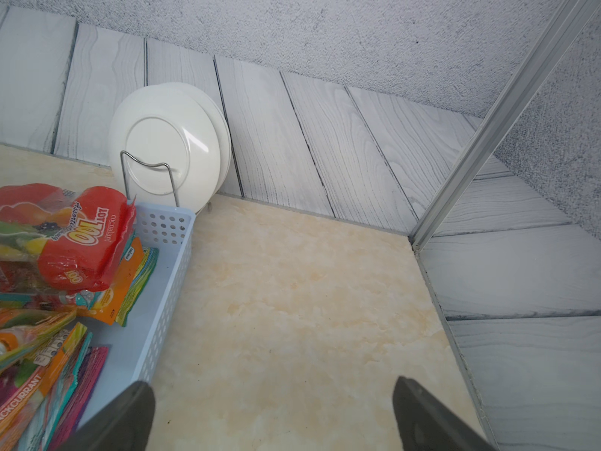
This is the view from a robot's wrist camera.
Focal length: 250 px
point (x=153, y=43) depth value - 44.4cm
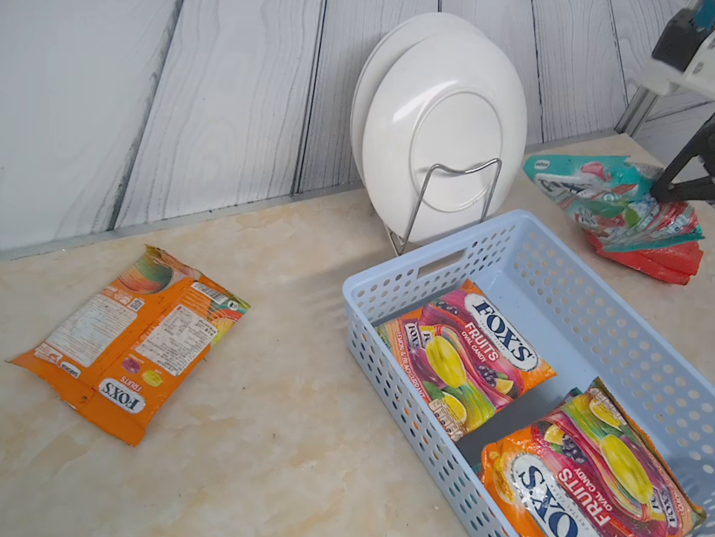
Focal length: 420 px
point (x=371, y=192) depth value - 44.8cm
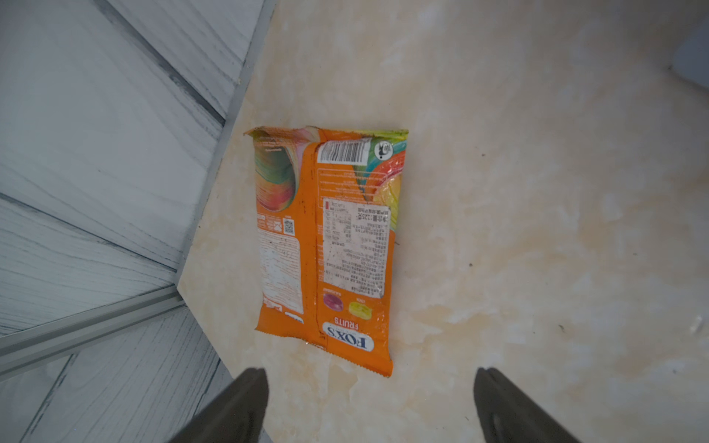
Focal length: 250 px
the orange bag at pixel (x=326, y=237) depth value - 17.1cm
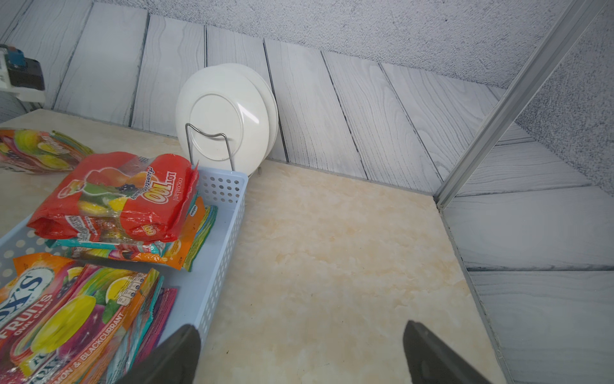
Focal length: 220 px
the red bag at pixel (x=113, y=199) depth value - 26.2cm
